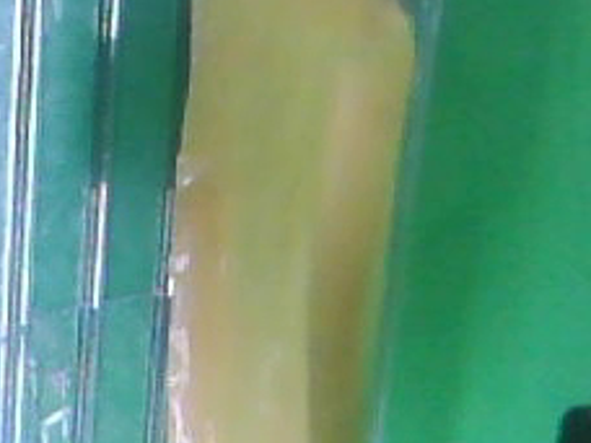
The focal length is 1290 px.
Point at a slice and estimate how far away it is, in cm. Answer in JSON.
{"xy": [299, 91], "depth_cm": 16.4}
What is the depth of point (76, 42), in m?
0.184
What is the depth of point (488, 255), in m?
0.184
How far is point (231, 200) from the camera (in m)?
0.181
